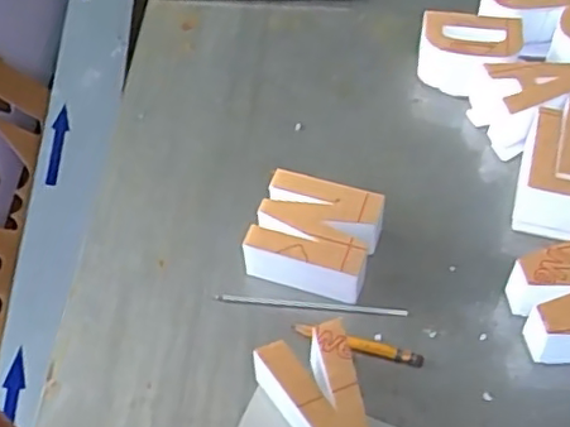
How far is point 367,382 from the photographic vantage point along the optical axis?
48.0cm

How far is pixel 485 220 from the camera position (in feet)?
1.833

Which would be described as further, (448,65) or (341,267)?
(448,65)

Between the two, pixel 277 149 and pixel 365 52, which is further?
pixel 365 52

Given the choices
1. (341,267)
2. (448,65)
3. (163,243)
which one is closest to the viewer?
(341,267)

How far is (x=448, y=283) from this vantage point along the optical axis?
0.525 metres

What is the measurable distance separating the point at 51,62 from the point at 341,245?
1.454 m

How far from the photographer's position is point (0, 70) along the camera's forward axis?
59.33 inches

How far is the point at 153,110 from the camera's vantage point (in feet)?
2.056

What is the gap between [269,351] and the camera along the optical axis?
1.492 feet

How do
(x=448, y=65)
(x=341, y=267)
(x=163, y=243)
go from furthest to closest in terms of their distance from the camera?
(x=448, y=65), (x=163, y=243), (x=341, y=267)

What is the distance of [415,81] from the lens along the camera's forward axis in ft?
2.087

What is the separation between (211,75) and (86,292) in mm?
232

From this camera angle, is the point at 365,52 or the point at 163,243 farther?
the point at 365,52

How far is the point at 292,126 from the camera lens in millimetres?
611

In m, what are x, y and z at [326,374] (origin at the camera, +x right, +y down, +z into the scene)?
(0.025, 0.098, 0.440)

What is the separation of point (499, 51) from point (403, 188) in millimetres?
142

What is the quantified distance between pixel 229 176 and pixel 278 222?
0.299 feet

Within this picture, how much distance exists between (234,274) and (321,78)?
0.203 m

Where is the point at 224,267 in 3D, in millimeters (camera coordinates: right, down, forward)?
(-45, 40, 537)

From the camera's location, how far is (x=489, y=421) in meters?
0.468

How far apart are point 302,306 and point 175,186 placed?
14.7cm

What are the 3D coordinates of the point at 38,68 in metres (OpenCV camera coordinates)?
(-0.593, -0.348, 1.759)
